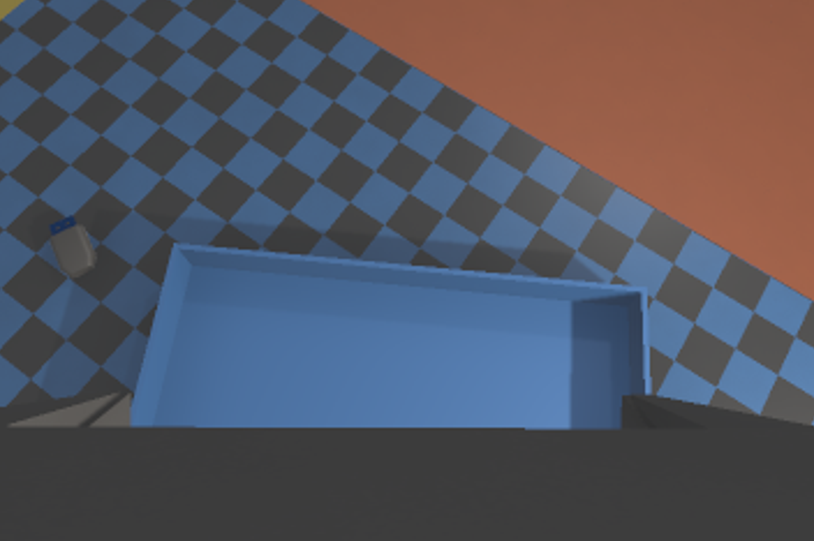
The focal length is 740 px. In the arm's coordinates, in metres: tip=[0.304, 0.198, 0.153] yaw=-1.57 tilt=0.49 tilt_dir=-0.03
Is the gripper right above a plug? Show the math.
Plug: at (72, 248)
Going straight down, the gripper lands at: (397, 485)
Error right in the image ≈ -0.190 m
Error up in the image ≈ 0.126 m
Image right, in the arm's axes = (cos(yaw), sin(yaw)) = (cos(-1.57), sin(-1.57)) = (0.001, -1.000)
Image up, in the arm's axes = (-sin(yaw), cos(yaw)) = (1.000, 0.001)
Move = error right × image right + error up × image up = -0.190 × (0.001, -1.000) + 0.126 × (1.000, 0.001) = (0.126, 0.190) m
Target = tip + move = (0.304, 0.198) + (0.126, 0.190) = (0.430, 0.388) m
Distance to move = √(0.126² + 0.190²) = 0.228 m
Lined up (within 0.02 m)? 0.228 ≥ 0.02, so no
